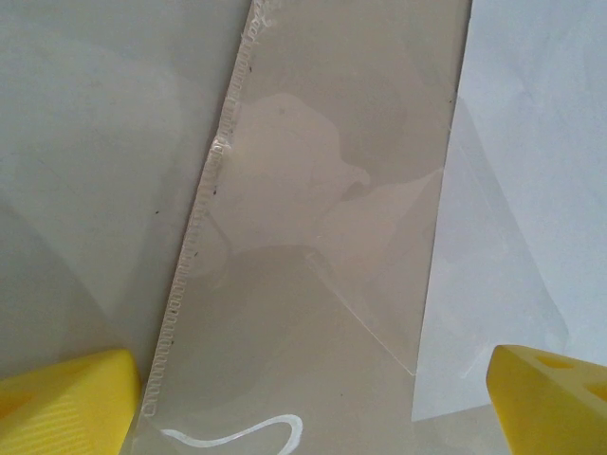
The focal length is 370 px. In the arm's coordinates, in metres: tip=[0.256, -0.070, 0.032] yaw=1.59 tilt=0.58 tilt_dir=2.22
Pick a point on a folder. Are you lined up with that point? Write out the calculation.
Folder: at (285, 284)
Going straight down, the gripper lands at: (281, 340)
Offset right in the image ≈ 0.001 m
Offset up in the image ≈ 0.017 m
Image right, in the arm's axes = (cos(yaw), sin(yaw)) = (cos(1.59), sin(1.59)) = (-0.019, 1.000)
Image up, in the arm's axes = (-sin(yaw), cos(yaw)) = (-1.000, -0.019)
Move = offset right * image right + offset up * image up = 0.001 * (-0.019, 1.000) + 0.017 * (-1.000, -0.019) = (-0.017, 0.001) m
Goal = tip + move = (0.256, -0.070) + (-0.017, 0.001) = (0.239, -0.069) m
Distance to move = sqrt((-0.017)^2 + 0.001^2) = 0.017 m
Lined up (within 0.02 m)? 0.017 < 0.02, so yes
